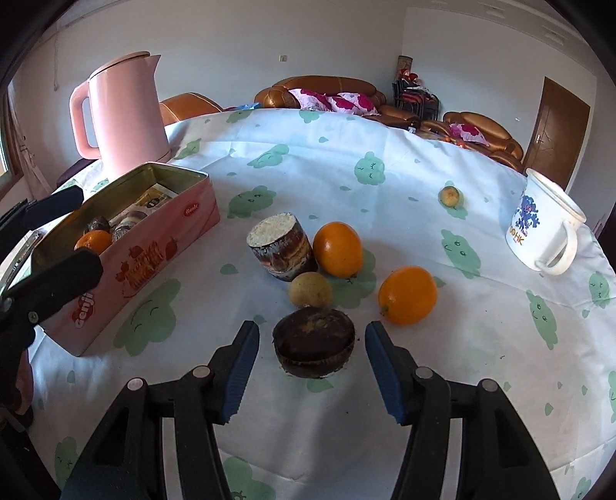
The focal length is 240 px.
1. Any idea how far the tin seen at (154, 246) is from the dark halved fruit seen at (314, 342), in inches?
5.7 in
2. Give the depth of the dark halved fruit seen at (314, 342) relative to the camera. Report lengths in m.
0.108 m
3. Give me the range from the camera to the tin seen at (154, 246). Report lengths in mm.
158 mm
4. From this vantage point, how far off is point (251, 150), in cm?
33.3 cm
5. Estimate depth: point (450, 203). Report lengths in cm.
25.3 cm
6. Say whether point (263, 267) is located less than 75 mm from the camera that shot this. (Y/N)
N
